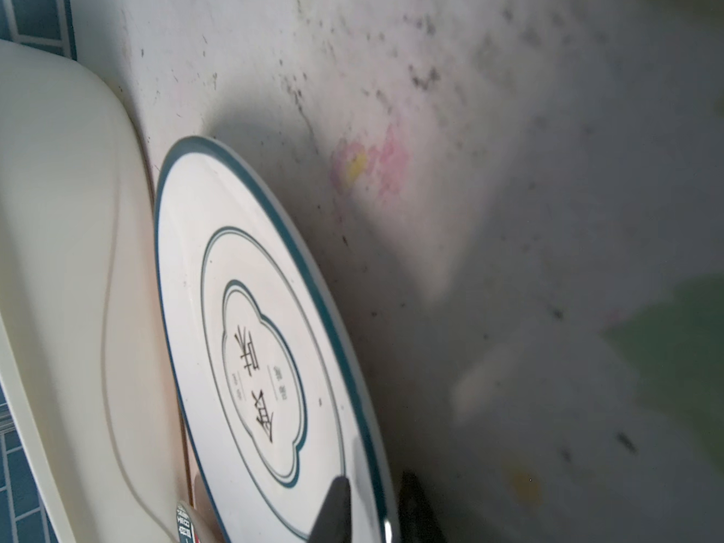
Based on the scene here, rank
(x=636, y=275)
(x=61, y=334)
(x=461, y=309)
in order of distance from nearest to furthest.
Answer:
(x=636, y=275) < (x=461, y=309) < (x=61, y=334)

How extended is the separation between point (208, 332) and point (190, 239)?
0.04 metres

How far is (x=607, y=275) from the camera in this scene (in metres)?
0.05

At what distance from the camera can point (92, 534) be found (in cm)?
27.0

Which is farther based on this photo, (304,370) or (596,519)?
(304,370)

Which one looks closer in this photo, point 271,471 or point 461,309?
point 461,309

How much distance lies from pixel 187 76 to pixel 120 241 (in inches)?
4.65

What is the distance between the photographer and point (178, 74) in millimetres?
172

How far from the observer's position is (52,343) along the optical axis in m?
0.21

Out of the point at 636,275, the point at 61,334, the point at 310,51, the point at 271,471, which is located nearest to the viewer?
the point at 636,275

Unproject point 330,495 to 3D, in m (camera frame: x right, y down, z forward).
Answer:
(-0.007, 0.049, 0.084)

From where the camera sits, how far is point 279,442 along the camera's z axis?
14.4cm

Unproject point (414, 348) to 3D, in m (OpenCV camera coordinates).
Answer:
(0.012, 0.017, 0.083)

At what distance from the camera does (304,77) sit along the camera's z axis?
9.8 centimetres

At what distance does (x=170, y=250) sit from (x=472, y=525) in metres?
0.17

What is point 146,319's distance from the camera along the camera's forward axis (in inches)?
10.12

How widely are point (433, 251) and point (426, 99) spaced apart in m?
0.03

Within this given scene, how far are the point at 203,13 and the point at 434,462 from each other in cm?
15.9

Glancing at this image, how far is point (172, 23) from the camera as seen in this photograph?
16.6 cm

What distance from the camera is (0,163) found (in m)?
0.19

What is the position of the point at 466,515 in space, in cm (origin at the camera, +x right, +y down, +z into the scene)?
(2.3, 5.0, 7.9)

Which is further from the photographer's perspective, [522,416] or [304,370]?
[304,370]

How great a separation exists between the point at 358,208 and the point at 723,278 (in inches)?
2.59
